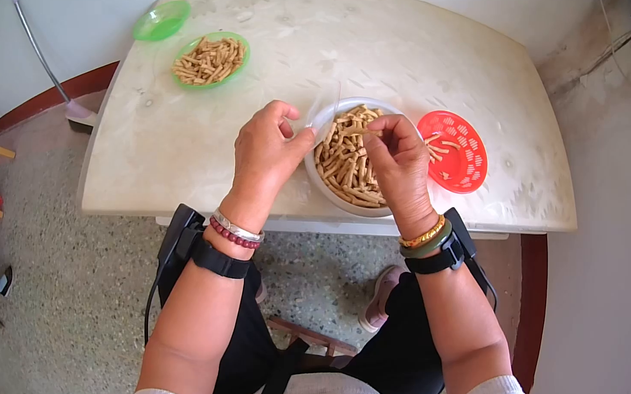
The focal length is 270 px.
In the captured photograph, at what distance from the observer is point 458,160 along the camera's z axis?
489 millimetres

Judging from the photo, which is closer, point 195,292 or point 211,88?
point 195,292

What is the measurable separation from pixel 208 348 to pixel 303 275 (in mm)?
603

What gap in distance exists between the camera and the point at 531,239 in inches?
35.70

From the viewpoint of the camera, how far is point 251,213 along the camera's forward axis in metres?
0.26

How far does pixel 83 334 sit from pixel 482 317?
1.34 meters

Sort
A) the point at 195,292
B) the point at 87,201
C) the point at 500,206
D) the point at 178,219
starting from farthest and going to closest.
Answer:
1. the point at 500,206
2. the point at 87,201
3. the point at 178,219
4. the point at 195,292

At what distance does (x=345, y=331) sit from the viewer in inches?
31.52

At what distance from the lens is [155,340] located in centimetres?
21.8

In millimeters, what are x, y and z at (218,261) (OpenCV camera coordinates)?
(-96, 62, 245)

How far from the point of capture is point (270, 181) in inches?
10.18

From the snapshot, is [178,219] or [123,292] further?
[123,292]

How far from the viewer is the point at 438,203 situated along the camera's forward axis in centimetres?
46.6

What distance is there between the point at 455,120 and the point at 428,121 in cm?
6.4

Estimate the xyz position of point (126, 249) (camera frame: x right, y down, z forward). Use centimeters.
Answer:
(-70.9, 17.9, 79.4)

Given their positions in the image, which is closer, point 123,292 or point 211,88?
point 211,88

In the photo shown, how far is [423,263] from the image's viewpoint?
0.938 ft

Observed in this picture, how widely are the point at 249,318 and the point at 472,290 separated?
30.6 cm

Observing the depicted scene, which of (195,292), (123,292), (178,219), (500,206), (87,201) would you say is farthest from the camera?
(123,292)

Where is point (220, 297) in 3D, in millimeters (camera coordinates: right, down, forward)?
(-99, 104, 250)

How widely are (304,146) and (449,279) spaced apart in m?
0.23

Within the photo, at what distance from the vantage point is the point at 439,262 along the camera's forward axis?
10.77 inches

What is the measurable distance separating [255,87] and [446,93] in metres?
0.43
